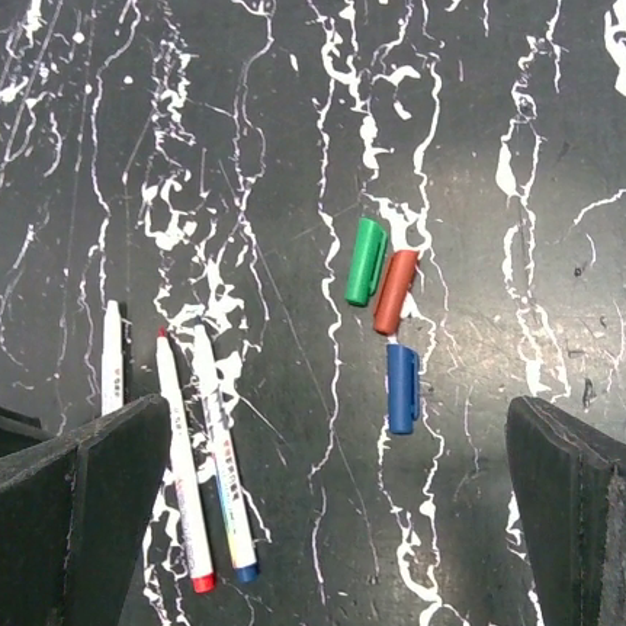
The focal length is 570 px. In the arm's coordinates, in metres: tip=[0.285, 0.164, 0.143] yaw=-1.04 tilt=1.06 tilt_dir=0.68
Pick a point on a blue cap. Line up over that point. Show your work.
Blue cap: at (401, 358)
Where the gripper would land: (409, 418)
Offset right in the image ~ -0.002 m
Offset up in the image ~ 0.028 m
Image right, in the arm's axes = (cos(yaw), sin(yaw)) = (cos(-1.04), sin(-1.04)) = (0.506, -0.862)
Image up, in the arm's axes = (-sin(yaw), cos(yaw)) = (0.862, 0.506)
Move = offset right * image right + offset up * image up = -0.002 * (0.506, -0.862) + 0.028 * (0.862, 0.506) = (0.023, 0.016) m
Goal = tip + move = (0.285, 0.164) + (0.023, 0.016) = (0.308, 0.180) m
Length of the move = sqrt(0.023**2 + 0.016**2) = 0.028 m
Lined up to begin with (within 0.02 m)? 0.028 >= 0.02, so no
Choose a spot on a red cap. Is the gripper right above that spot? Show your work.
Red cap: at (204, 584)
Where the gripper would land: (409, 418)
Offset right in the image ~ -0.101 m
Offset up in the image ~ -0.079 m
Image right, in the arm's axes = (cos(yaw), sin(yaw)) = (cos(-1.04), sin(-1.04)) = (0.506, -0.862)
Image up, in the arm's axes = (-sin(yaw), cos(yaw)) = (0.862, 0.506)
Move = offset right * image right + offset up * image up = -0.101 * (0.506, -0.862) + (-0.079) * (0.862, 0.506) = (-0.119, 0.047) m
Goal = tip + move = (0.285, 0.164) + (-0.119, 0.047) = (0.166, 0.211) m
Length of the move = sqrt((-0.119)**2 + 0.047**2) = 0.128 m
Lined up (within 0.02 m)? 0.128 >= 0.02, so no
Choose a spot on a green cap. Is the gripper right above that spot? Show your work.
Green cap: at (372, 236)
Where the gripper would land: (409, 418)
Offset right in the image ~ -0.016 m
Offset up in the image ~ 0.088 m
Image right, in the arm's axes = (cos(yaw), sin(yaw)) = (cos(-1.04), sin(-1.04)) = (0.506, -0.862)
Image up, in the arm's axes = (-sin(yaw), cos(yaw)) = (0.862, 0.506)
Move = offset right * image right + offset up * image up = -0.016 * (0.506, -0.862) + 0.088 * (0.862, 0.506) = (0.068, 0.058) m
Goal = tip + move = (0.285, 0.164) + (0.068, 0.058) = (0.353, 0.222) m
Length of the move = sqrt(0.068**2 + 0.058**2) = 0.089 m
Lined up (within 0.02 m)? 0.089 >= 0.02, so no
